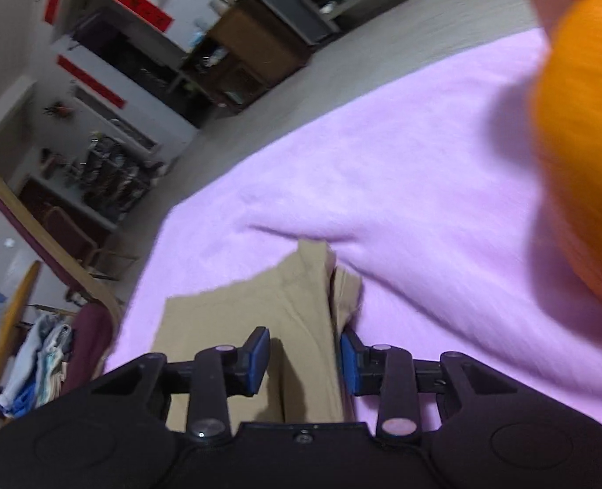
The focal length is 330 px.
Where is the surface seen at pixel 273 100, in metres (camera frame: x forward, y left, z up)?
(1.988, 0.183, 0.939)

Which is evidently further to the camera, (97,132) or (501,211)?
(97,132)

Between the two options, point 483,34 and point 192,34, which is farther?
point 192,34

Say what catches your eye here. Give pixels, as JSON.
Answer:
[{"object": "large orange", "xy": [597, 164]}, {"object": "chair", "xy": [34, 233]}, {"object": "shorts", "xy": [298, 295]}]

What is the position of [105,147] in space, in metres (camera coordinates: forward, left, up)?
(3.557, 2.531, 1.271)

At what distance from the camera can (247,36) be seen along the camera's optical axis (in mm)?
1790

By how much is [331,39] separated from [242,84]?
727mm

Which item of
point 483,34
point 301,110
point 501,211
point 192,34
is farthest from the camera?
point 192,34

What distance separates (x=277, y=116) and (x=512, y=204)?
70.54 inches

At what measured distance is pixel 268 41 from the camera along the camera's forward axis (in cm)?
180.8

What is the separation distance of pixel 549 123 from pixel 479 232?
0.075 metres

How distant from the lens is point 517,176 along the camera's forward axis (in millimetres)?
137

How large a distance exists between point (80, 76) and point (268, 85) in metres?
2.548

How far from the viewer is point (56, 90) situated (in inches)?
115.82

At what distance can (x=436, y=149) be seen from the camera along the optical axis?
0.189 m

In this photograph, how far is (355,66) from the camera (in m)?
1.414

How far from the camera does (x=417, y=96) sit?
0.762 ft

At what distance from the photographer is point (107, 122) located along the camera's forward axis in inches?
129.48
